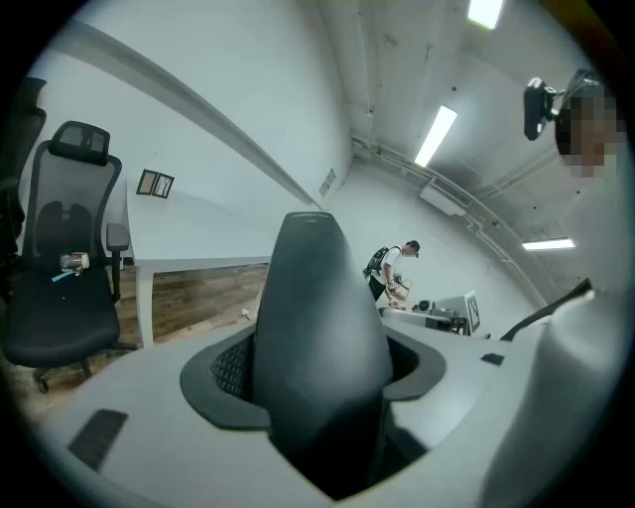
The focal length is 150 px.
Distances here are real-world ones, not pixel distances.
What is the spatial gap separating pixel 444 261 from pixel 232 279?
394.7cm

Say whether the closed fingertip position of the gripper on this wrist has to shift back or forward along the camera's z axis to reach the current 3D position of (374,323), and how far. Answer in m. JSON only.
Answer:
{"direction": "back", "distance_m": 0.034}

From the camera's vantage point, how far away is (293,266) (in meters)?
0.103

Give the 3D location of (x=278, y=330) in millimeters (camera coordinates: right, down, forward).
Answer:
(-20, 43, 73)

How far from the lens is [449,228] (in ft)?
8.738

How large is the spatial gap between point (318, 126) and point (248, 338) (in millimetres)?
2283

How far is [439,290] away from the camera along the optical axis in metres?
2.745

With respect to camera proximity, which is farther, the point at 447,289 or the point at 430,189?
the point at 447,289

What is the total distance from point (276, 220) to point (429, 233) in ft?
10.334

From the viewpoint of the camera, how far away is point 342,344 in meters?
0.068

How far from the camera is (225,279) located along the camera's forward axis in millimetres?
1451

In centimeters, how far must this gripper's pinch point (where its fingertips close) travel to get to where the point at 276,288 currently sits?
4.7

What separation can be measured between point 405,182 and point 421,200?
1.821ft

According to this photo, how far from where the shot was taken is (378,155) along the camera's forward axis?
2526 mm

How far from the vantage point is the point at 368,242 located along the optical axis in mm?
3193

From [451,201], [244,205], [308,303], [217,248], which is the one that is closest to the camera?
[308,303]

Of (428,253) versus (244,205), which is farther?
(428,253)

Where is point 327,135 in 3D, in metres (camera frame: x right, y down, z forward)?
(0.177, -1.705, 1.888)

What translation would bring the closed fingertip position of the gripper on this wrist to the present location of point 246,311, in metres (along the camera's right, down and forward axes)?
(-0.643, 0.502, 1.135)

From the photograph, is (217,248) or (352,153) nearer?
(217,248)

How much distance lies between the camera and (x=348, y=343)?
6.8cm

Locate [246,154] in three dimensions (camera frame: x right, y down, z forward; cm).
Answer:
(-68.6, -95.6, 125.5)

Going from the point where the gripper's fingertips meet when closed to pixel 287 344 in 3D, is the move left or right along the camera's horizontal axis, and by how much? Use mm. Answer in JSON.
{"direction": "left", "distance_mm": 23}

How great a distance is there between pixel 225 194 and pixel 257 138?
631 millimetres

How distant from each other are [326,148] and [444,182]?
214.3 centimetres

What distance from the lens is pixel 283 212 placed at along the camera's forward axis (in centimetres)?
237.3

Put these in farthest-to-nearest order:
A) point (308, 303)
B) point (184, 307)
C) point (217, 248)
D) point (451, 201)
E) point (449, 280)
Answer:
point (449, 280)
point (451, 201)
point (184, 307)
point (217, 248)
point (308, 303)
